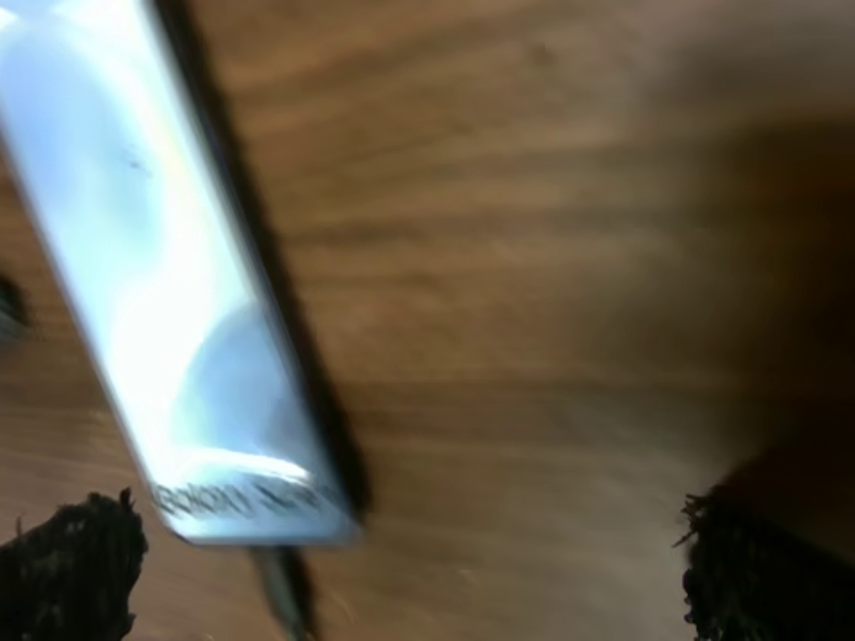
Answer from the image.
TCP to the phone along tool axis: 0.07 m
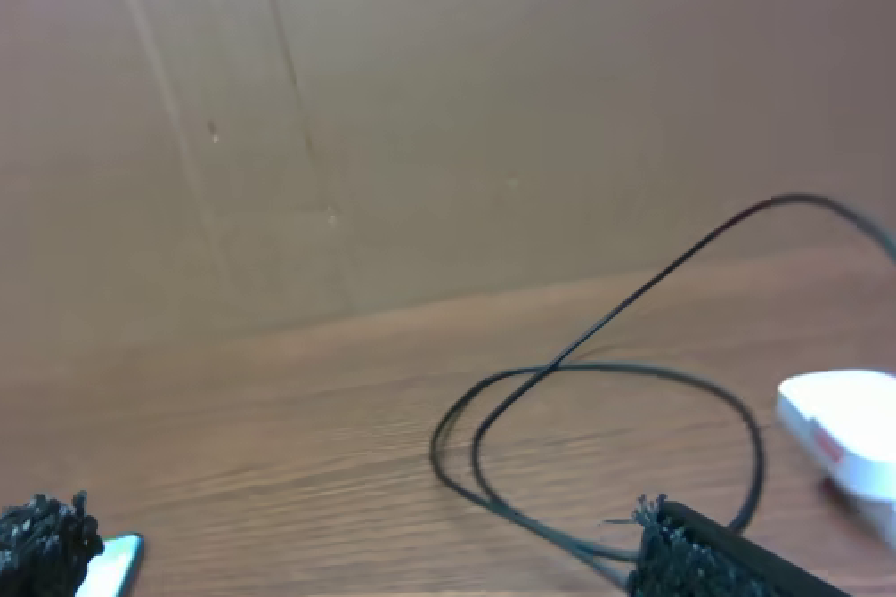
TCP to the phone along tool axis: 0.19 m
